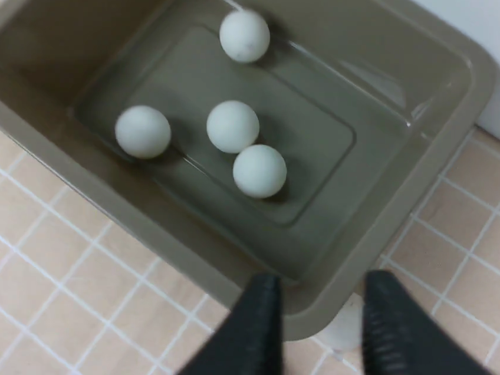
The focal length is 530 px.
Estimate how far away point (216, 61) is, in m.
0.443
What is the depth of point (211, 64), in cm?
44.2
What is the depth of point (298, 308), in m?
0.318
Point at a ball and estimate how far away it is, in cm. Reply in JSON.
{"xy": [142, 126], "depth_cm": 39.1}
